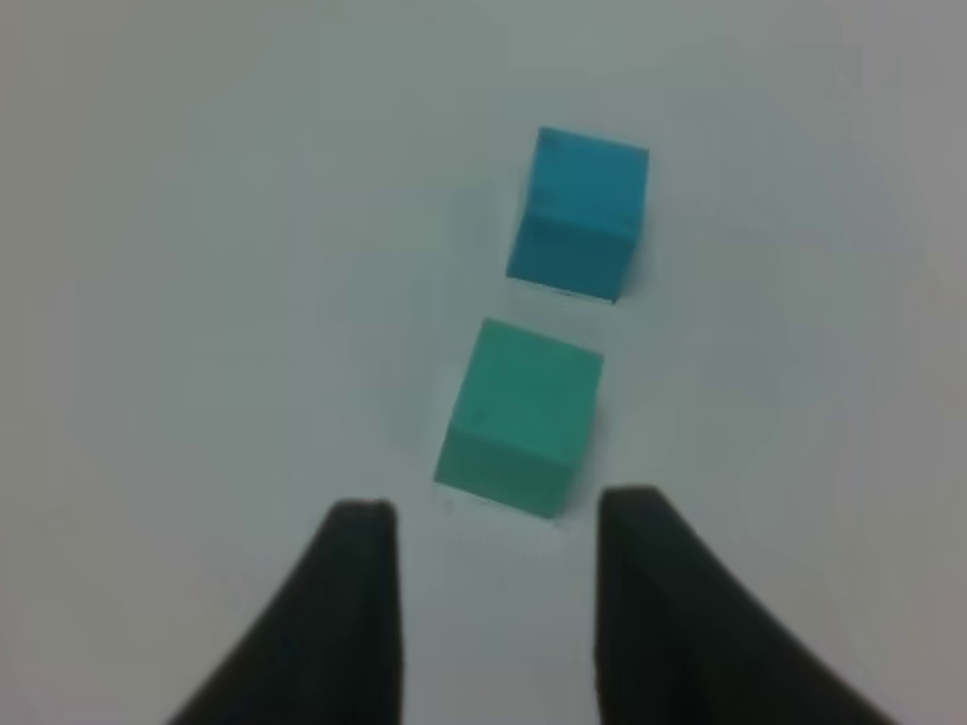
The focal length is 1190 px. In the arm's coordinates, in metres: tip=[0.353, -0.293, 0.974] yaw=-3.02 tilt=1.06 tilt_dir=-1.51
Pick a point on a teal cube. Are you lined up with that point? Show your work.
Teal cube: at (515, 445)
Where the gripper would land if lowered straight down: below the picture
Gap right in the picture ~ 0.038 m
Gap up in the picture ~ 0.124 m
Picture right, in the arm's axes = (cos(yaw), sin(yaw)) = (cos(-3.02), sin(-3.02)) = (-0.993, -0.121)
Picture up, in the arm's axes = (-sin(yaw), cos(yaw)) = (0.121, -0.993)
Move = gap right * picture right + gap up * picture up = 0.038 * (-0.993, -0.121) + 0.124 * (0.121, -0.993) = (-0.023, -0.128) m
New position = tip + move = (0.353, -0.293) + (-0.023, -0.128) = (0.330, -0.421) m
Distance to move = sqrt((-0.023)**2 + (-0.128)**2) = 0.130 m
Lined up (within 0.02 m)? 0.130 >= 0.02, so no
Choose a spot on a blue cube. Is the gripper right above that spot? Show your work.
Blue cube: at (586, 199)
Where the gripper would land if lowered straight down: below the picture
Gap right in the picture ~ 0.067 m
Gap up in the picture ~ 0.218 m
Picture right, in the arm's axes = (cos(yaw), sin(yaw)) = (cos(-3.02), sin(-3.02)) = (-0.993, -0.121)
Picture up, in the arm's axes = (-sin(yaw), cos(yaw)) = (0.121, -0.993)
Move = gap right * picture right + gap up * picture up = 0.067 * (-0.993, -0.121) + 0.218 * (0.121, -0.993) = (-0.040, -0.225) m
New position = tip + move = (0.353, -0.293) + (-0.040, -0.225) = (0.313, -0.518) m
Distance to move = sqrt((-0.040)**2 + (-0.225)**2) = 0.229 m
Lined up (within 0.02 m)? 0.229 >= 0.02, so no
